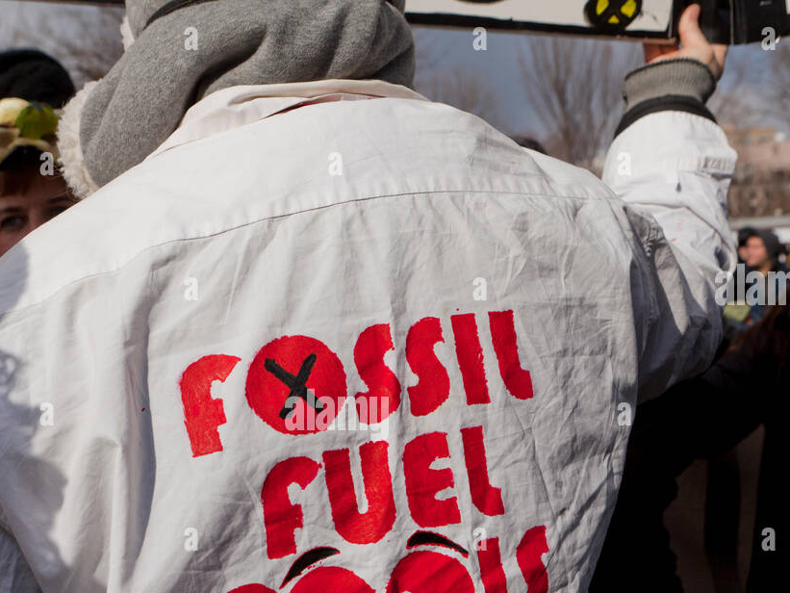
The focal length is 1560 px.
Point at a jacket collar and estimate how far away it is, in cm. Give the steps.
Pixel: (270, 103)
Opposite edges: (145, 158), (425, 98)
Size in pixels = sqrt((425 - 145)**2 + (158 - 98)**2) = 286 px
Actual size ~ 21.2 cm
Distance = focal length * actual size / size in pixels = 1560 * 21.2 / 286 = 115.6 cm
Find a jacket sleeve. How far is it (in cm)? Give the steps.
Pixel: (675, 232)
Opposite edges: (675, 62), (679, 379)
Size in pixels = sqrt((679 - 675)**2 + (379 - 62)**2) = 317 px
Actual size ~ 28.0 cm
Distance = focal length * actual size / size in pixels = 1560 * 28.0 / 317 = 137.8 cm
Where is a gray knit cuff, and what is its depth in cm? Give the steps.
Pixel: (669, 82)
Opposite edges: (624, 87), (713, 76)
Size in pixels = sqrt((713 - 624)**2 + (87 - 76)**2) = 90 px
Actual size ~ 8.6 cm
Distance = focal length * actual size / size in pixels = 1560 * 8.6 / 90 = 149.1 cm
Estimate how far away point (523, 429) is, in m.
1.162
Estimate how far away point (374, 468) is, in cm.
113.2
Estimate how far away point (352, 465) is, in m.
1.130
